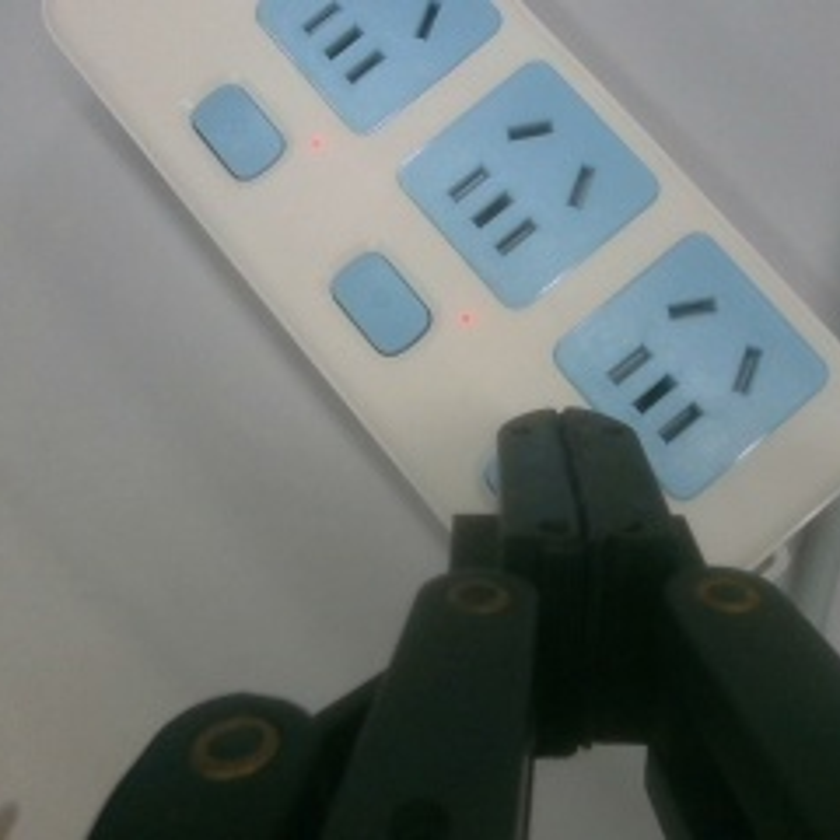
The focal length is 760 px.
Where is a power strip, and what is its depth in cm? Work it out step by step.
Position in the image: (470, 236)
Opposite edges: (318, 362), (611, 96)
Span in the image = sqrt((611 - 318)^2 + (362 - 96)^2) = 396 px
Physical span ≈ 7.0 cm
Distance = focal length * physical span / span in the image = 760 * 7.0 / 396 = 13.4 cm
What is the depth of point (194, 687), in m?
0.15
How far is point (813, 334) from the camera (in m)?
0.13
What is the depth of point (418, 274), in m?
0.13
